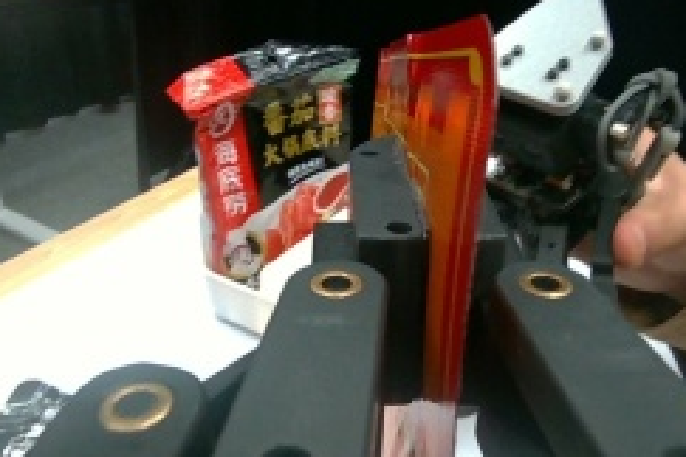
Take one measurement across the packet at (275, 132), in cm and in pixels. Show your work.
Physical size ≈ 15.0 cm
Endpoints: (256, 48), (299, 238)
Size in the image = √((299 - 256)² + (238 - 48)²) = 195 px
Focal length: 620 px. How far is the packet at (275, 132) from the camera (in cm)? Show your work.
Depth = focal length × physical size / size in the image = 620 × 15.0 / 195 = 47.7 cm
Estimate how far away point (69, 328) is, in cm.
47.6
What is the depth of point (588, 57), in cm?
23.6
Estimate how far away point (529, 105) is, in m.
0.248
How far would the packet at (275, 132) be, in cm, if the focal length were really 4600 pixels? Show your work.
Depth = focal length × physical size / size in the image = 4600 × 15.0 / 195 = 353.8 cm
